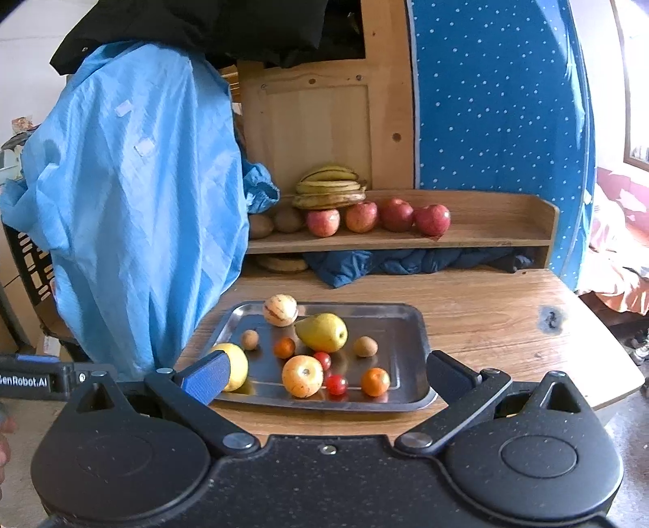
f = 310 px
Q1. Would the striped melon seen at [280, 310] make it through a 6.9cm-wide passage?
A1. yep

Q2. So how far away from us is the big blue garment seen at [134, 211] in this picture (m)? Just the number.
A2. 0.335

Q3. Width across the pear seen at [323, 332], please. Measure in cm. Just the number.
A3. 6.1

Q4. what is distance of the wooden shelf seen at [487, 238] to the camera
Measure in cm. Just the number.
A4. 53.2

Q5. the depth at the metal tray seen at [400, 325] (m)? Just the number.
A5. 0.438

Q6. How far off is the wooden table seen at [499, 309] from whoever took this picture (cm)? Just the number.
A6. 44.5

